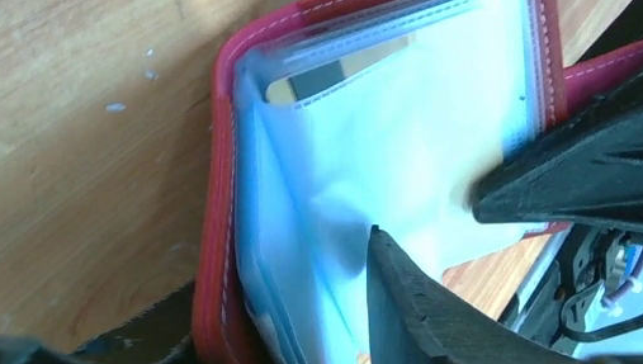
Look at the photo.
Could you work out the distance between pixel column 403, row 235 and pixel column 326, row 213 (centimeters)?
3.2
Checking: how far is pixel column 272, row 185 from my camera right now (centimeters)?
11.0
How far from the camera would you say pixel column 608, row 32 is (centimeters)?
15.4
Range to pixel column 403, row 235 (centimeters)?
15.4
